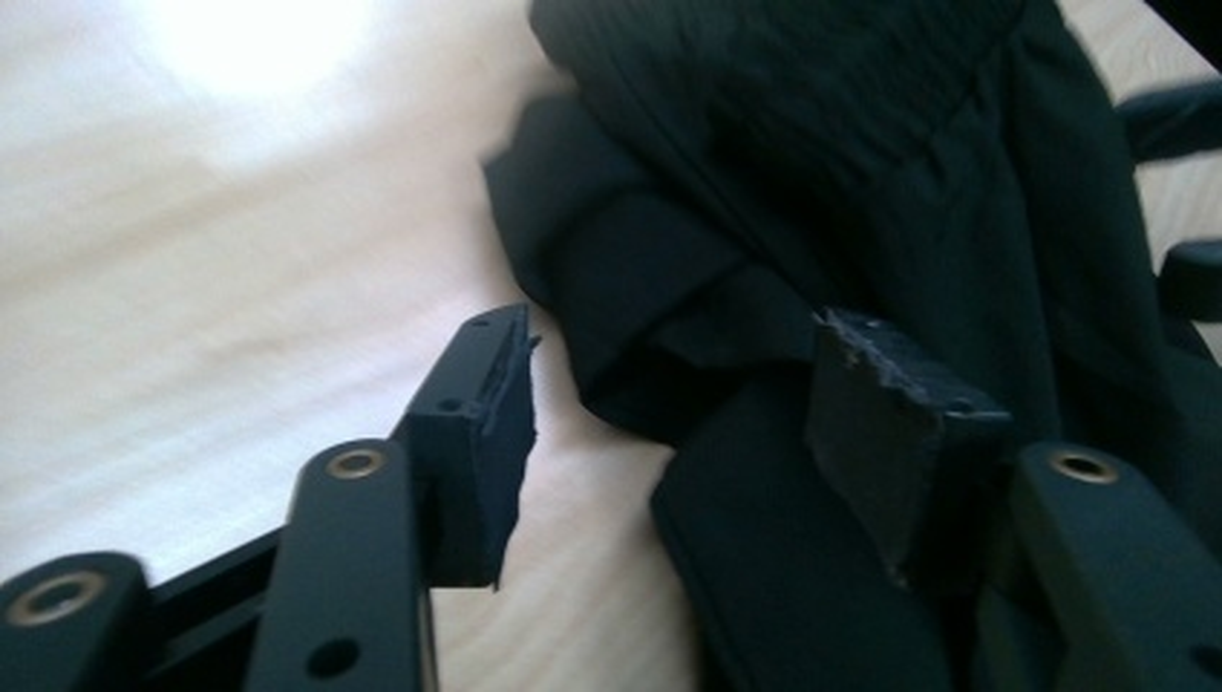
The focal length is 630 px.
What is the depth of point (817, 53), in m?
0.14
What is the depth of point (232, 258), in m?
0.18
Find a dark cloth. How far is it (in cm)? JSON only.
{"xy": [808, 154], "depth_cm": 14.2}
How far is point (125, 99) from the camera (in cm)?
19.0
